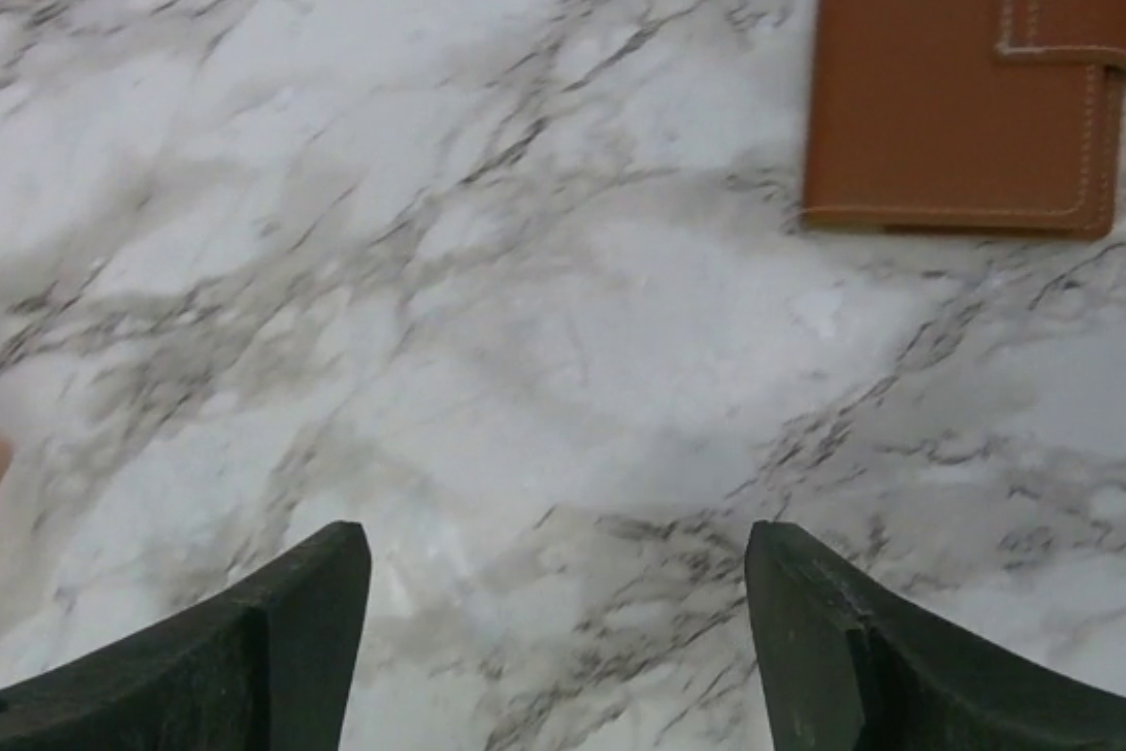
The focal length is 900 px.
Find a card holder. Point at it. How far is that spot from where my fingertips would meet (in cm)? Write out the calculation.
Where the fingertips would meet: pixel (559, 541), depth ≈ 14.9 cm
Card holder: pixel (978, 21), depth ≈ 22.9 cm
Forward = object depth - fingertip depth = 22.9 - 14.9 = 8.0 cm
Right of the fingertips ≈ 10.4 cm
Down from the fingertips ≈ -12.4 cm
Total distance = √(forward² + right² + down²) = √(8.0² + 10.4² + (-12.4)²) = 18.1 cm
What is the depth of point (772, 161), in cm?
25.2
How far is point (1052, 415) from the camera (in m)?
0.241
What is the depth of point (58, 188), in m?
0.280
